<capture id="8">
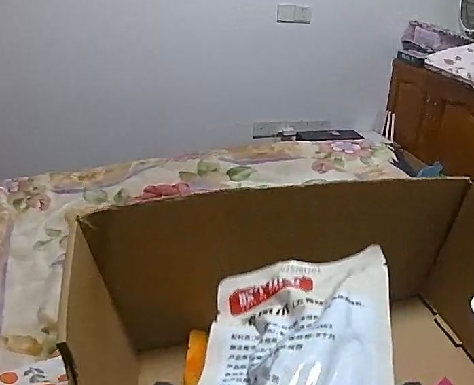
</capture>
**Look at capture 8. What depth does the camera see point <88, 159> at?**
Roughly 1.96 meters.

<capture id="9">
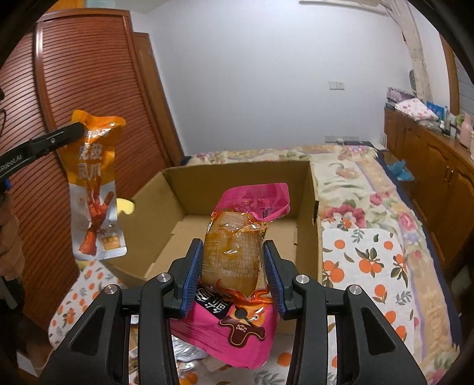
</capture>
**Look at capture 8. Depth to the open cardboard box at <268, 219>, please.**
0.28 meters, roughly.

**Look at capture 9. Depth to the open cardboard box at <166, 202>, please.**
About 0.38 meters.

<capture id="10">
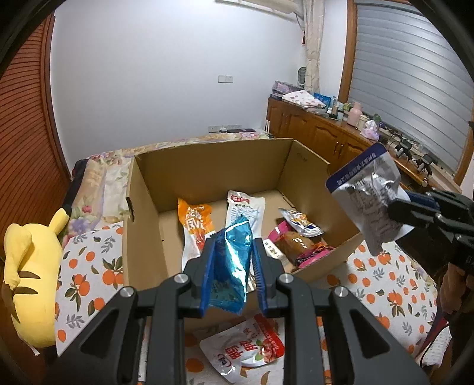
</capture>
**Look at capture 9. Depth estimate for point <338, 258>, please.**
0.25 meters or so.

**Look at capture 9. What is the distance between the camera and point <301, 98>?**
It's 1.60 meters away.

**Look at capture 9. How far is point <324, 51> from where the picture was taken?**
Point <324, 51> sits about 1.20 meters away.

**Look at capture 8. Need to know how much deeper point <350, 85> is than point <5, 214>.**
Point <350, 85> is farther by 1.19 meters.

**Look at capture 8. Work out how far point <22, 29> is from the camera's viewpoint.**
Roughly 1.58 meters from the viewpoint.

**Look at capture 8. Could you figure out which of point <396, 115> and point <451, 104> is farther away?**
Farther: point <396, 115>

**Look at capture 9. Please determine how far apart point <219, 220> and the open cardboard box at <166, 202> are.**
Estimated: 0.30 meters.

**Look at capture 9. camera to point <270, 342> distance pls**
The depth is 0.07 meters.

